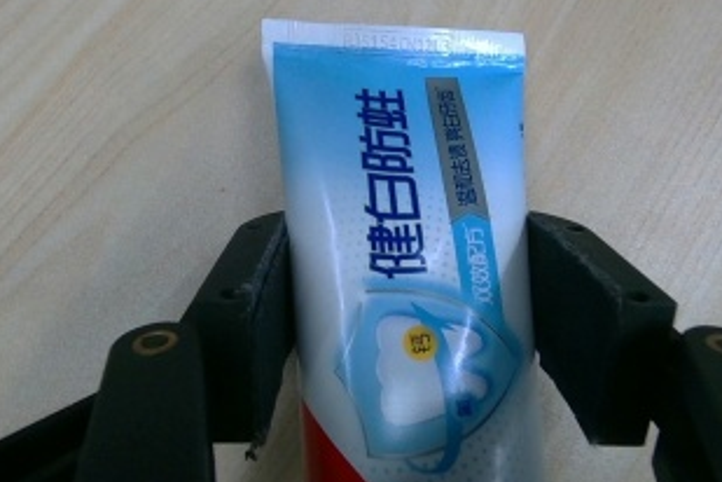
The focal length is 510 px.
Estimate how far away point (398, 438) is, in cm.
7.2
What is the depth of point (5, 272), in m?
0.112
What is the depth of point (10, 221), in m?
0.114
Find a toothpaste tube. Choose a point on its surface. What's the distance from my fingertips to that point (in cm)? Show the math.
Where the fingertips would meet: at (407, 251), depth ≈ 11.4 cm
Toothpaste tube: at (400, 97), depth ≈ 9.0 cm
Forward = object depth − fingertip depth = 9.0 − 11.4 = -2.4 cm
Right of the fingertips ≈ -0.3 cm
Down from the fingertips ≈ -2.9 cm
Total distance = √(forward² + right² + down²) = √((-2.4)² + (-0.3)² + (-2.9)²) = 3.8 cm
